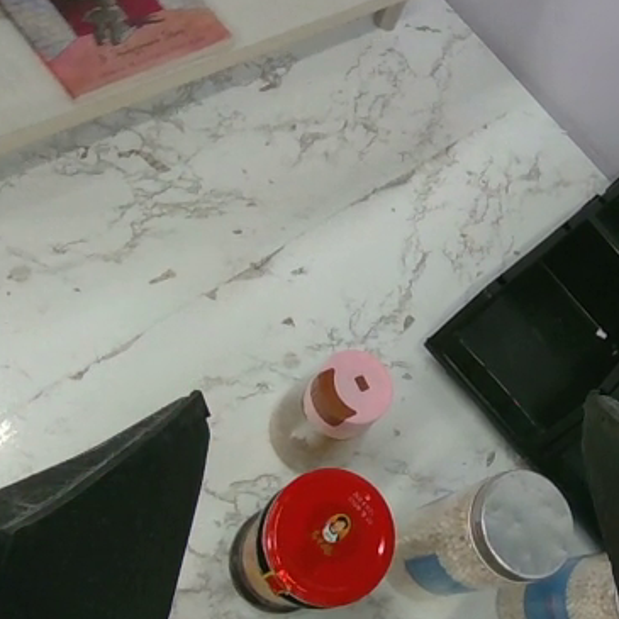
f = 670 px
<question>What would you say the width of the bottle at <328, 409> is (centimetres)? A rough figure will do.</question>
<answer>5 centimetres</answer>
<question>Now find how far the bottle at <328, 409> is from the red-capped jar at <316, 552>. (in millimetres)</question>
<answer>91 millimetres</answer>
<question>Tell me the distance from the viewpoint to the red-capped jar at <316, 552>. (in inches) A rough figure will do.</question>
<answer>12 inches</answer>
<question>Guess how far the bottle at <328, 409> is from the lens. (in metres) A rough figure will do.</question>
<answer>0.39 metres</answer>
